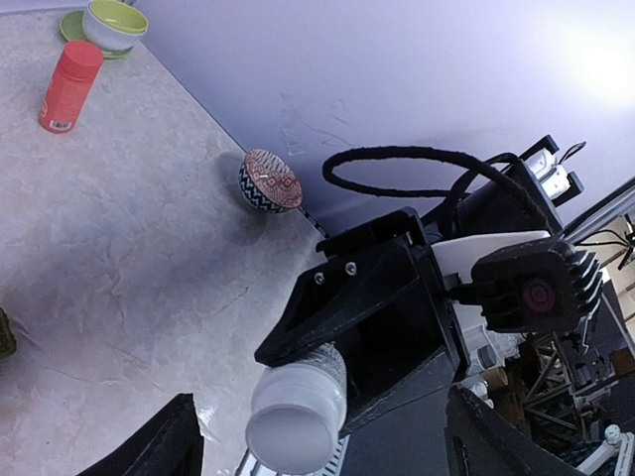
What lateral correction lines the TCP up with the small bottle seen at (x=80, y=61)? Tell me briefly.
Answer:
Just about 9.9 in left.
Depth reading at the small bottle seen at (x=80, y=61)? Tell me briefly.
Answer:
Estimated at 11.0 in.
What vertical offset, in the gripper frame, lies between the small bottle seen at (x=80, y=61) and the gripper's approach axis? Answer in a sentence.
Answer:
Jog 5.2 in up.
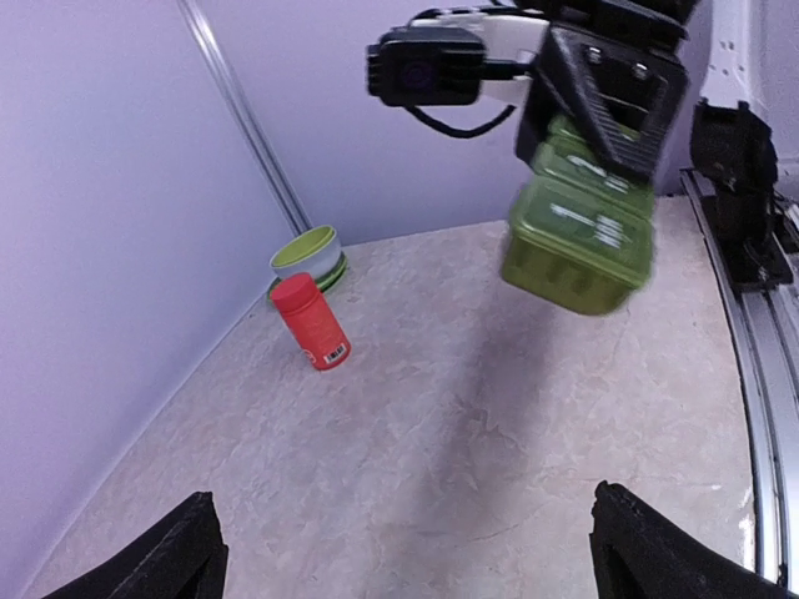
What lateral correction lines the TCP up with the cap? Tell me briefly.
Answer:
Just about 4.3 in left.
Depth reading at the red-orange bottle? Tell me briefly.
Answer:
Estimated at 18.5 in.
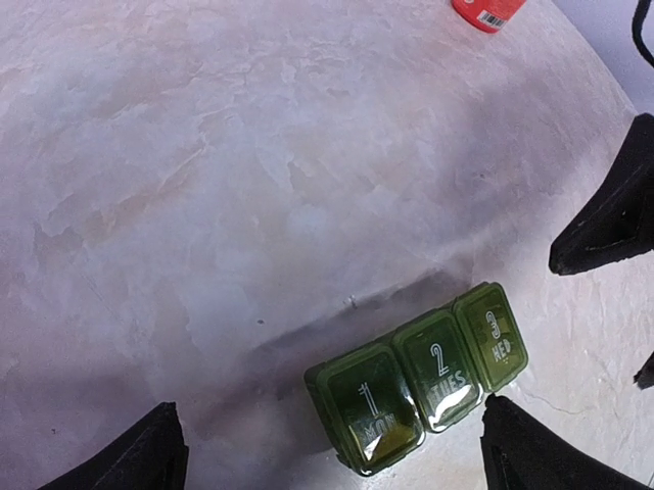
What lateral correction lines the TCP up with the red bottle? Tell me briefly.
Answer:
Just about 5.2 in right.
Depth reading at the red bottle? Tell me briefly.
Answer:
Estimated at 9.2 in.
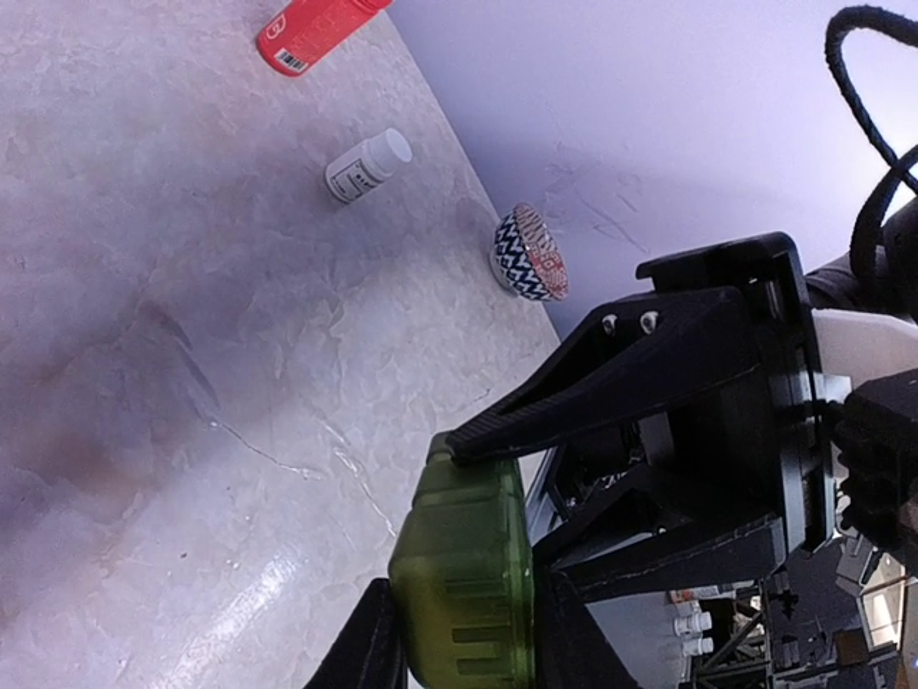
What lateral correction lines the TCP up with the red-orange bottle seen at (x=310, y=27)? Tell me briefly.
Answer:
Just about 4.3 in left.
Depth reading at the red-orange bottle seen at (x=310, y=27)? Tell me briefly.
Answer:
Estimated at 12.2 in.
